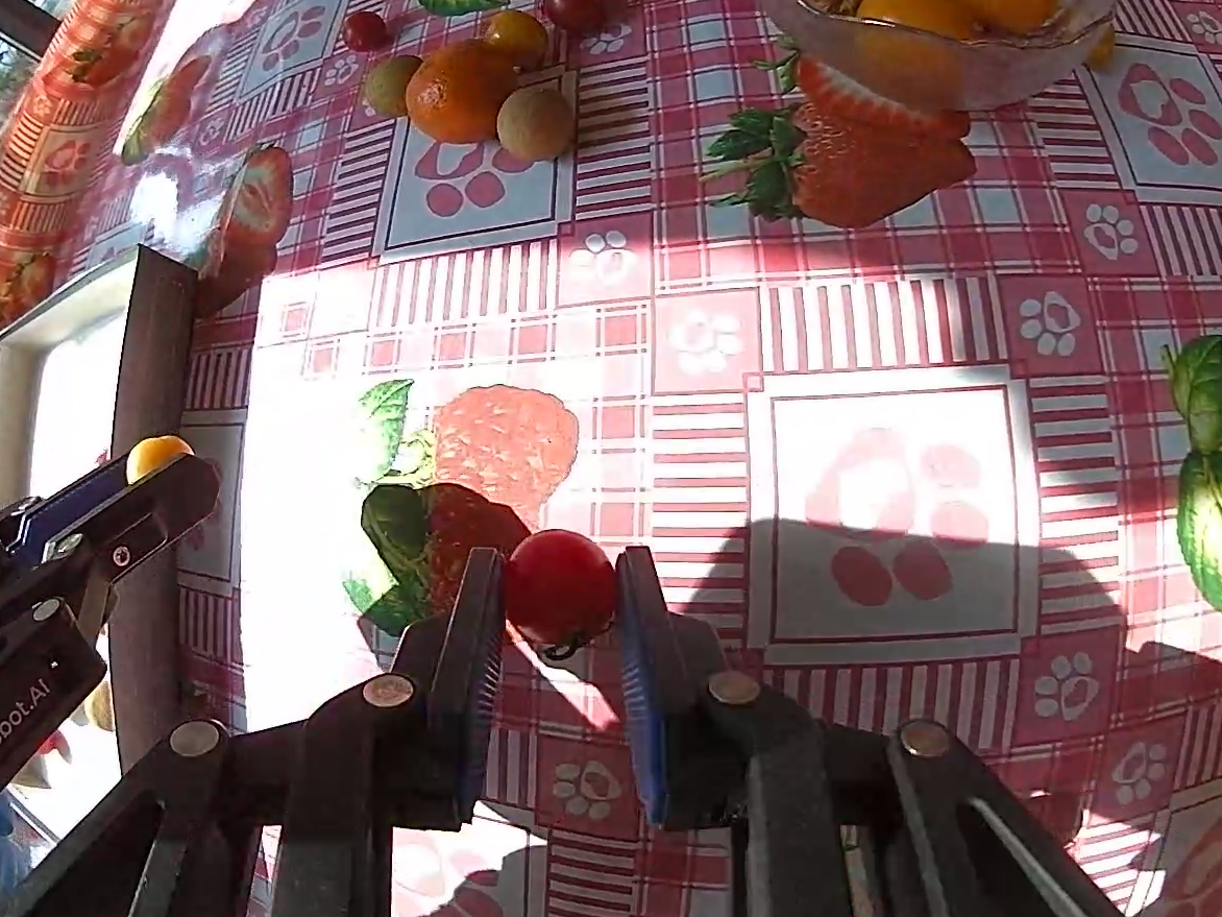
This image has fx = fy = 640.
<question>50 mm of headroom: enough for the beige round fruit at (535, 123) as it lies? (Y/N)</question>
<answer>Y.</answer>
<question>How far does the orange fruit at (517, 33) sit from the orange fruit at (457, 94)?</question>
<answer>Roughly 37 mm.</answer>
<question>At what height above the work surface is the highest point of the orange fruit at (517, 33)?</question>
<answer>Roughly 19 mm.</answer>
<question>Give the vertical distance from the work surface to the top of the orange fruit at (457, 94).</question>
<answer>Roughly 31 mm.</answer>
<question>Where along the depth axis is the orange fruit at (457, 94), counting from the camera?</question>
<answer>Roughly 190 mm.</answer>
